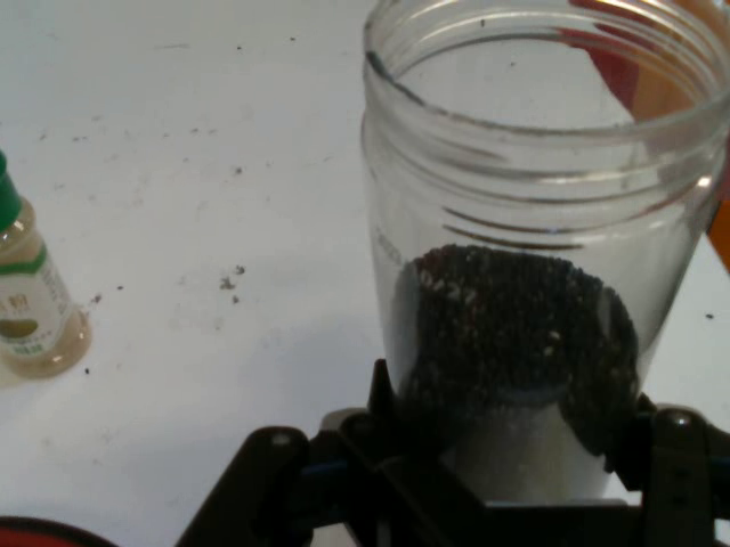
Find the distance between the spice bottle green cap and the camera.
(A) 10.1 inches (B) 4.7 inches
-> (A)
